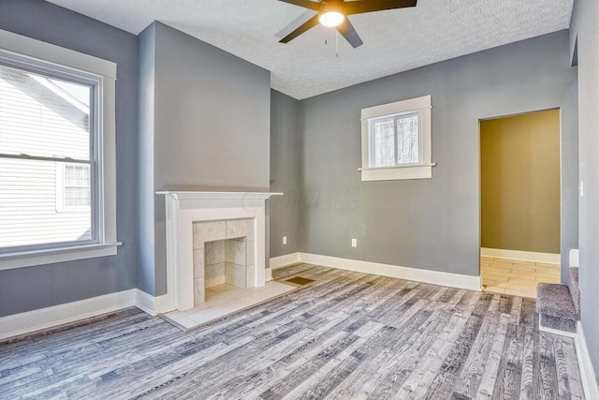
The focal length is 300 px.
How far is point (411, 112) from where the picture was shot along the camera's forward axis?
403 centimetres

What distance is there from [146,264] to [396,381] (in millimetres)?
2497

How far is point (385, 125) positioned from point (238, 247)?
269 centimetres

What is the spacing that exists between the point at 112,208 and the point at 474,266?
4.08 meters

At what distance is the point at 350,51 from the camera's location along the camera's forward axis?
139 inches

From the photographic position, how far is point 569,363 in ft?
6.61

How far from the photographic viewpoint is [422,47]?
11.2 feet

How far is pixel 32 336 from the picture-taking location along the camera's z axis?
95.8 inches

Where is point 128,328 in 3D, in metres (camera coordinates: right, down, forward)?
(-1.50, 1.12, 2.60)

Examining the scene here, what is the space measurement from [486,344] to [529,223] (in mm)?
3743

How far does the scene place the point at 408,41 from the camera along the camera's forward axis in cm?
328

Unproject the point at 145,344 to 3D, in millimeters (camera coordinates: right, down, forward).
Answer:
(-1206, 1129, 2322)

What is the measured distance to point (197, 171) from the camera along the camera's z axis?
3.23 meters

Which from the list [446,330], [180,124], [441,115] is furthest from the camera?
[441,115]

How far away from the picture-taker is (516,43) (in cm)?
330

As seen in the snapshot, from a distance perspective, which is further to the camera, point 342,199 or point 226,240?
point 342,199

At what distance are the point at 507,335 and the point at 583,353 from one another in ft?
1.71

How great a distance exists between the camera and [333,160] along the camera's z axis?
4.84 metres

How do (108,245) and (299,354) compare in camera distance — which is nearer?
(299,354)

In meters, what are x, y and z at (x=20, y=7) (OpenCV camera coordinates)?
(-2.31, -1.59, 2.46)

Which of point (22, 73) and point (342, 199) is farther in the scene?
point (342, 199)

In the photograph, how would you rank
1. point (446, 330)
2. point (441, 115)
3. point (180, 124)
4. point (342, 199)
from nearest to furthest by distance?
point (446, 330)
point (180, 124)
point (441, 115)
point (342, 199)

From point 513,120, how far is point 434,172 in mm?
2475
